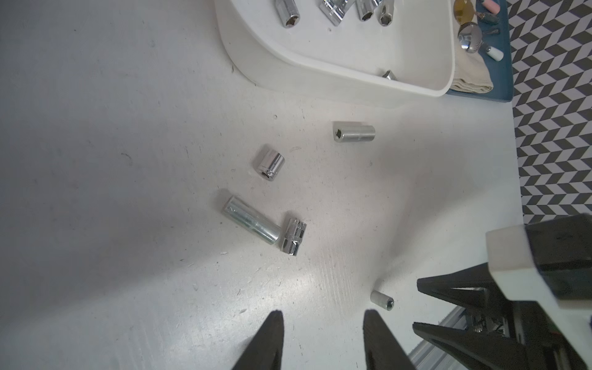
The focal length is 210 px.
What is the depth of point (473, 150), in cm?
39.6
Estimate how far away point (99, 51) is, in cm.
13.5
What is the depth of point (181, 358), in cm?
15.4
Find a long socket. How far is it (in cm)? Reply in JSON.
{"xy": [237, 210], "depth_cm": 16.4}
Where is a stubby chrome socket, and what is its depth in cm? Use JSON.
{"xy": [297, 226], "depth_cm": 19.3}
